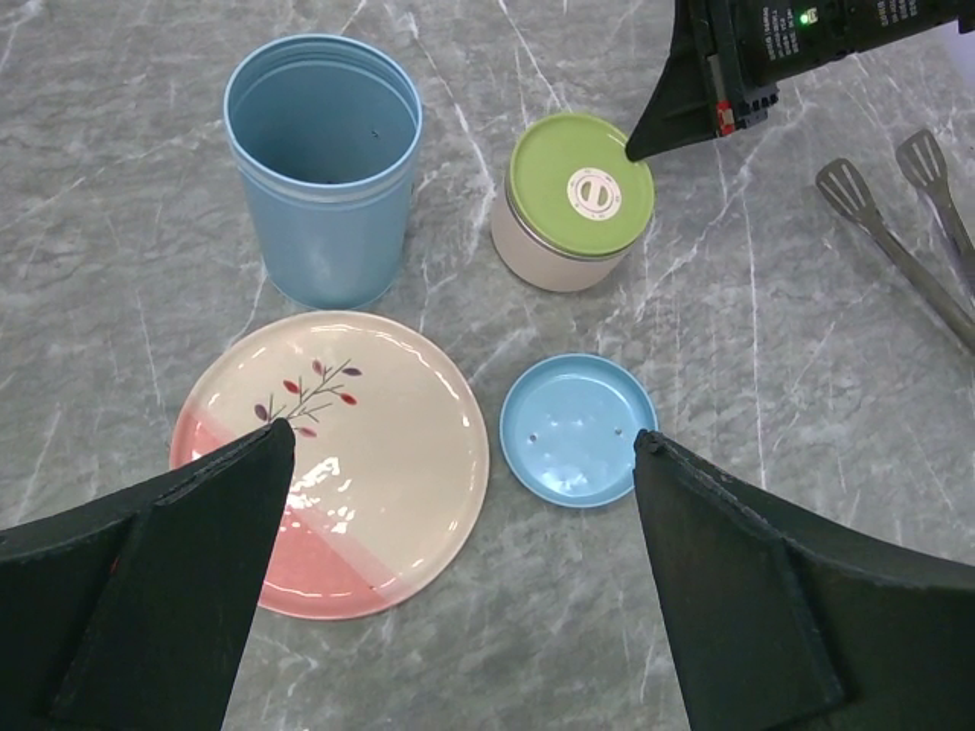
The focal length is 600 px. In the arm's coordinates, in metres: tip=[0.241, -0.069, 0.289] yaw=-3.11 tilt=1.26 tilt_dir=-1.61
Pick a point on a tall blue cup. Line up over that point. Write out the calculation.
Tall blue cup: at (323, 113)
Going straight down, the gripper lands at: (387, 537)
Gap right in the image ≈ -0.067 m
Gap up in the image ≈ 0.259 m
Image right, in the arm's axes = (cos(yaw), sin(yaw)) = (cos(-3.11), sin(-3.11)) = (-1.000, -0.032)
Image up, in the arm's axes = (-sin(yaw), cos(yaw)) = (0.032, -1.000)
Move = gap right × image right + gap up × image up = -0.067 × (-1.000, -0.032) + 0.259 × (0.032, -1.000) = (0.075, -0.257) m
New position = tip + move = (0.241, -0.069) + (0.075, -0.257) = (0.316, -0.326) m
Length of the move = √(0.075² + (-0.257)²) = 0.268 m
Lined up before the move (within 0.02 m)? 0.268 ≥ 0.02, so no
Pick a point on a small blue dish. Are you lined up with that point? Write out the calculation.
Small blue dish: at (573, 411)
Going straight down, the gripper lands at: (387, 537)
Gap right in the image ≈ 0.132 m
Gap up in the image ≈ 0.096 m
Image right, in the arm's axes = (cos(yaw), sin(yaw)) = (cos(-3.11), sin(-3.11)) = (-1.000, -0.032)
Image up, in the arm's axes = (-sin(yaw), cos(yaw)) = (0.032, -1.000)
Move = gap right × image right + gap up × image up = 0.132 × (-1.000, -0.032) + 0.096 × (0.032, -1.000) = (-0.129, -0.100) m
New position = tip + move = (0.241, -0.069) + (-0.129, -0.100) = (0.112, -0.169) m
Length of the move = √((-0.129)² + (-0.100)²) = 0.163 m
Lined up (within 0.02 m)? 0.163 ≥ 0.02, so no
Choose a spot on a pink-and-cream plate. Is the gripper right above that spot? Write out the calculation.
Pink-and-cream plate: at (381, 410)
Going straight down, the gripper lands at: (387, 537)
Gap right in the image ≈ -0.010 m
Gap up in the image ≈ 0.087 m
Image right, in the arm's axes = (cos(yaw), sin(yaw)) = (cos(-3.11), sin(-3.11)) = (-1.000, -0.032)
Image up, in the arm's axes = (-sin(yaw), cos(yaw)) = (0.032, -1.000)
Move = gap right × image right + gap up × image up = -0.010 × (-1.000, -0.032) + 0.087 × (0.032, -1.000) = (0.013, -0.087) m
New position = tip + move = (0.241, -0.069) + (0.013, -0.087) = (0.254, -0.156) m
Length of the move = √(0.013² + (-0.087)²) = 0.088 m
Lined up (within 0.02 m)? 0.088 ≥ 0.02, so no
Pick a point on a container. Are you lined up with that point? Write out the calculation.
Container: at (573, 209)
Going straight down, the gripper lands at: (387, 537)
Gap right in the image ≈ 0.116 m
Gap up in the image ≈ 0.233 m
Image right, in the arm's axes = (cos(yaw), sin(yaw)) = (cos(-3.11), sin(-3.11)) = (-1.000, -0.032)
Image up, in the arm's axes = (-sin(yaw), cos(yaw)) = (0.032, -1.000)
Move = gap right × image right + gap up × image up = 0.116 × (-1.000, -0.032) + 0.233 × (0.032, -1.000) = (-0.109, -0.237) m
New position = tip + move = (0.241, -0.069) + (-0.109, -0.237) = (0.132, -0.306) m
Length of the move = √((-0.109)² + (-0.237)²) = 0.261 m
Lined up (within 0.02 m)? 0.261 ≥ 0.02, so no
